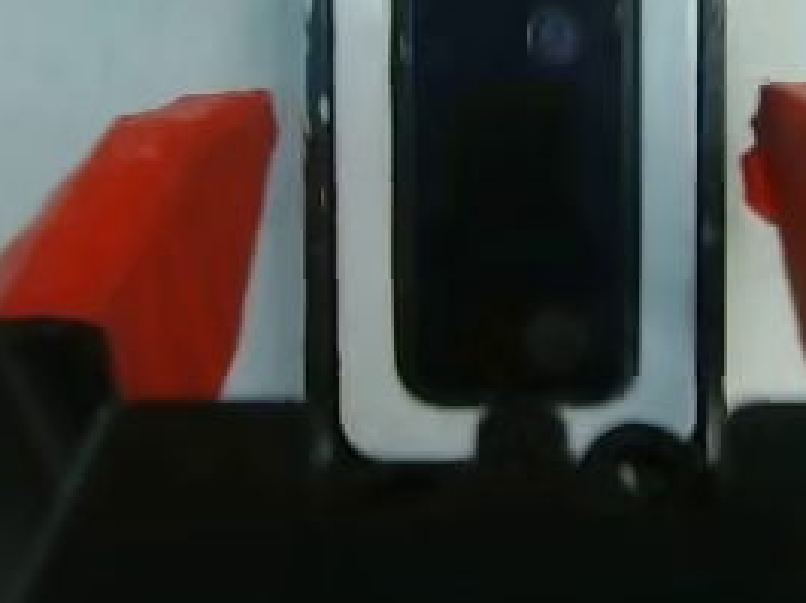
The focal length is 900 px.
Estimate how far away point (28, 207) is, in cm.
12.9
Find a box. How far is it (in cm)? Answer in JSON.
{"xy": [353, 10], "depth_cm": 10.9}
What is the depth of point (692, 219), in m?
0.109
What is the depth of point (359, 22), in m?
0.109
